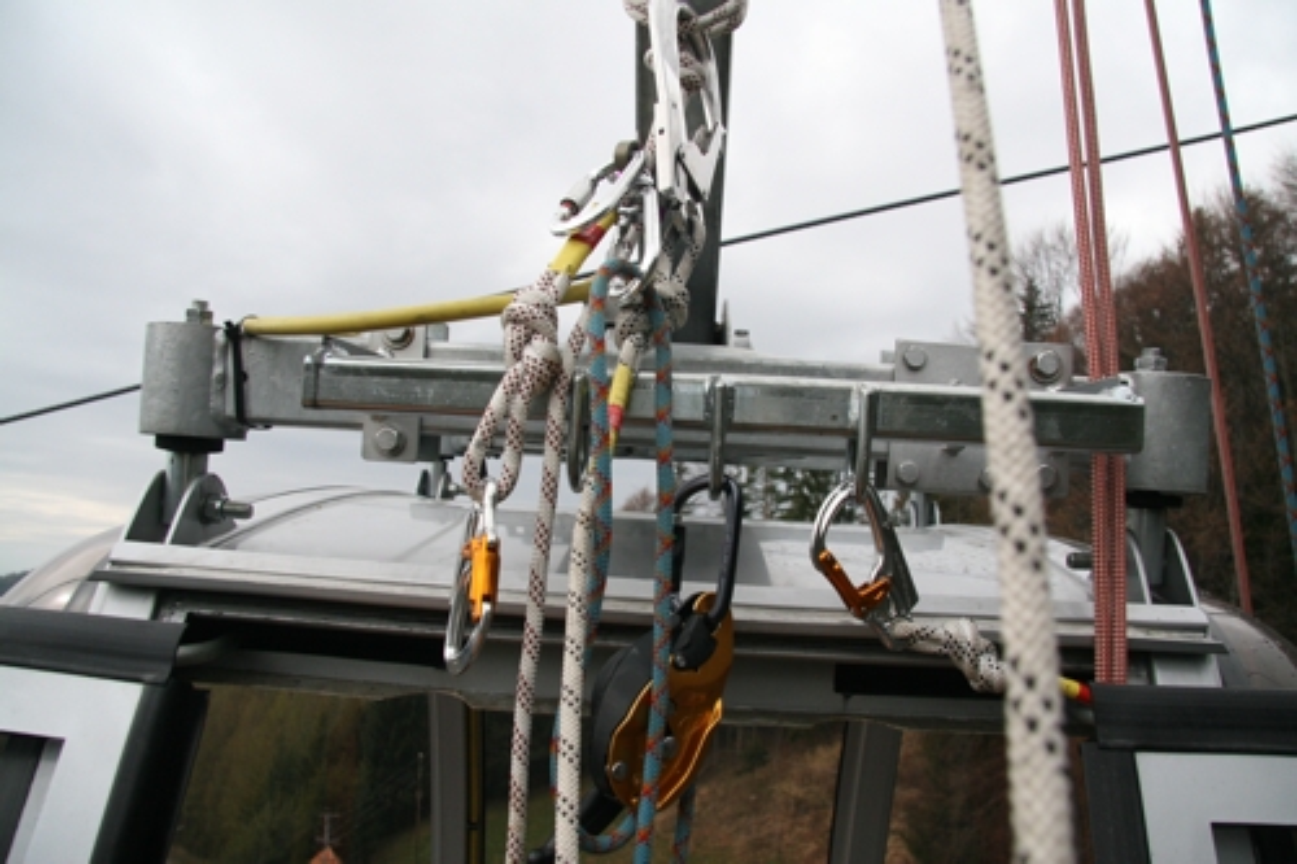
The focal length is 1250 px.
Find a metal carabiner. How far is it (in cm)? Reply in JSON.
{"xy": [473, 585], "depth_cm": 69.7}
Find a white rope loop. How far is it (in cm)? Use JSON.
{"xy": [520, 380], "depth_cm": 73.3}
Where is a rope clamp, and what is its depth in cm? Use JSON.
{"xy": [683, 678], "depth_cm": 79.9}
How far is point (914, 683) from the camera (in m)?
0.990
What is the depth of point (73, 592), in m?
0.951
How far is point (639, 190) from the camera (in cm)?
80.5
